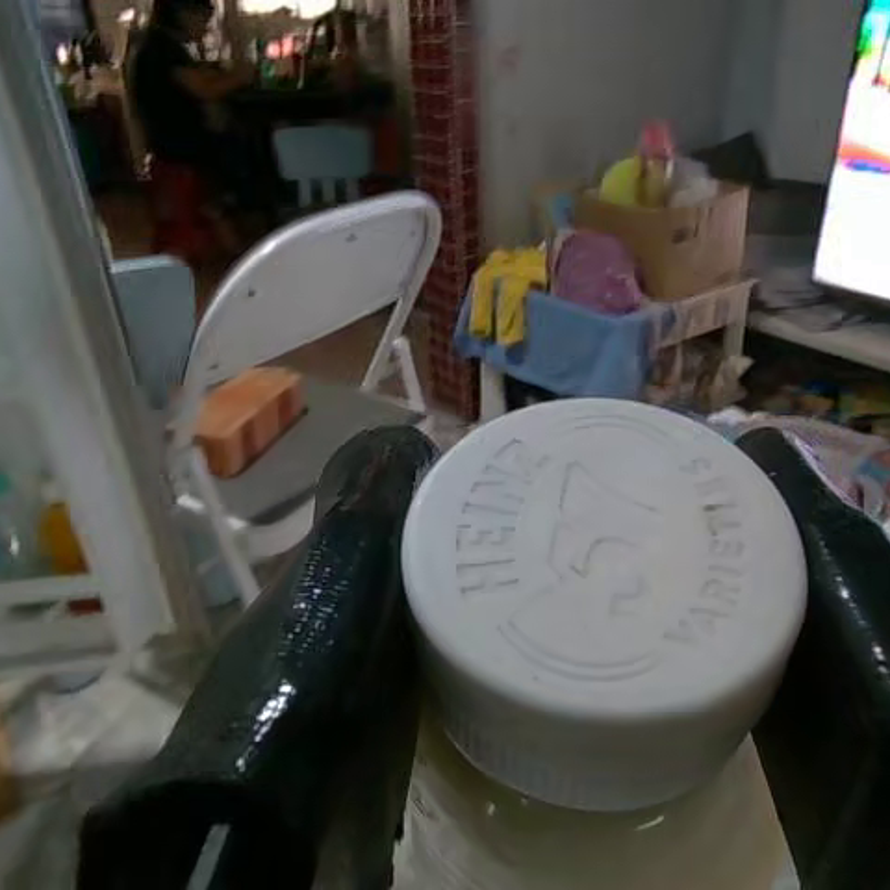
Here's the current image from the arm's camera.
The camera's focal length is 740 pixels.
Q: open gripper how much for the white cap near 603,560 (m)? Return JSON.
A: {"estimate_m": 0.035}
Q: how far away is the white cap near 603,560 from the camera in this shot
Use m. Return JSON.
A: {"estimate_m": 0.066}
